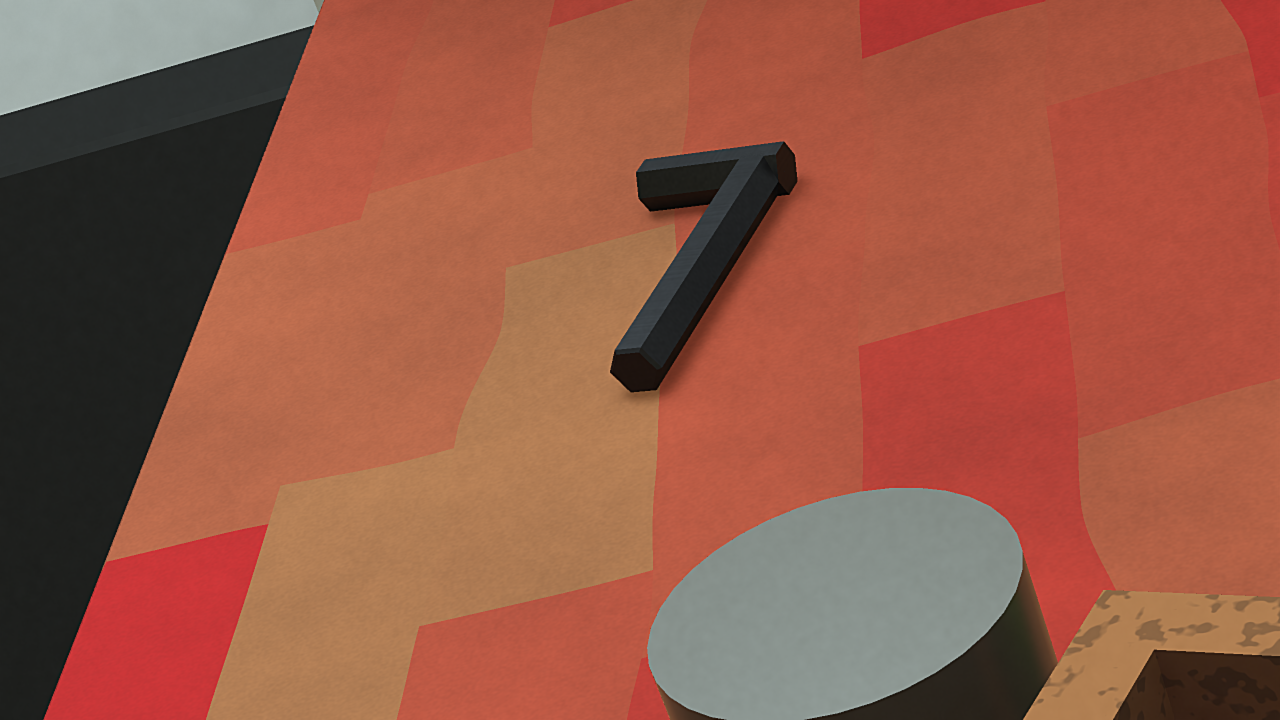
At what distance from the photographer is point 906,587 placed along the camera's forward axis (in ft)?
0.974

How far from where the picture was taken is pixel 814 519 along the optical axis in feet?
1.027

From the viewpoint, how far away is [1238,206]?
19.44 inches

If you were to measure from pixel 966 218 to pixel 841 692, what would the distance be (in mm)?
244

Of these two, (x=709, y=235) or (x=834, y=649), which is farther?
(x=709, y=235)

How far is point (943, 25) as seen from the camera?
59.4cm

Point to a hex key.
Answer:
(706, 250)

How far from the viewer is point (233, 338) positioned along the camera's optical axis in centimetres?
57.5

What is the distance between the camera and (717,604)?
0.305 metres

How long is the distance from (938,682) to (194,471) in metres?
0.269

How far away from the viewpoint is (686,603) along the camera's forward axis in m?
0.307

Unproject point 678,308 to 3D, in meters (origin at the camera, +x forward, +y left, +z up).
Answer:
(0.511, -0.006, 0.008)

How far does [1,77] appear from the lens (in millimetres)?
2939

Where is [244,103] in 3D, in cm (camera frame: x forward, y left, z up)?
(150.4, 19.1, 12.4)

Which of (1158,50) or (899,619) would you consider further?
(1158,50)

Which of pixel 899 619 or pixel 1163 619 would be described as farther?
pixel 899 619

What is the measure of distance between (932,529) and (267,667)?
7.32 inches

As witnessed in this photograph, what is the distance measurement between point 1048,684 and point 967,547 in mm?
32
